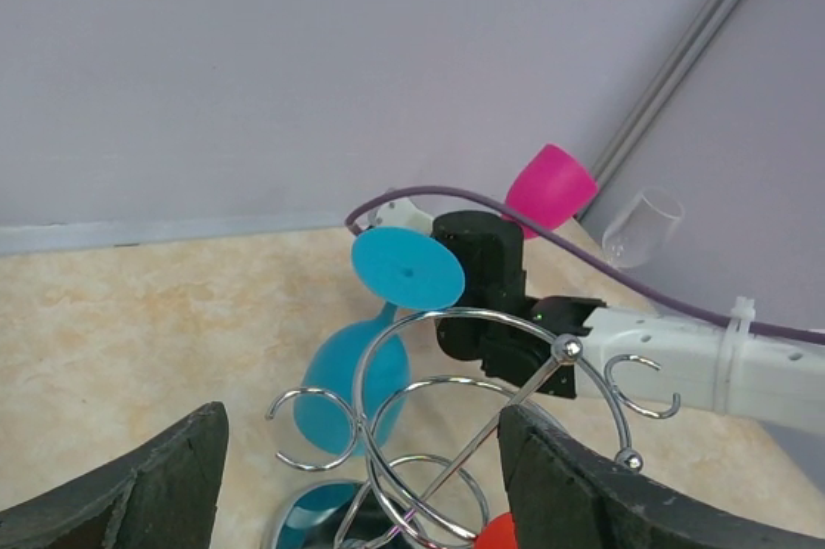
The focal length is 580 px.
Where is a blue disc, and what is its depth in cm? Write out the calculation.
Position in the image: (406, 269)
Endpoints: (351, 250), (463, 288)
Size in the image = √((463 - 351)² + (288 - 250)²) = 118 px
True size ≈ 7.4 cm
Distance from the camera = focal length × true size / size in the image = 580 × 7.4 / 118 = 36.4 cm
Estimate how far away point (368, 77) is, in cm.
62.2
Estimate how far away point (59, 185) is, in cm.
57.3
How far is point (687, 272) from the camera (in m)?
0.854
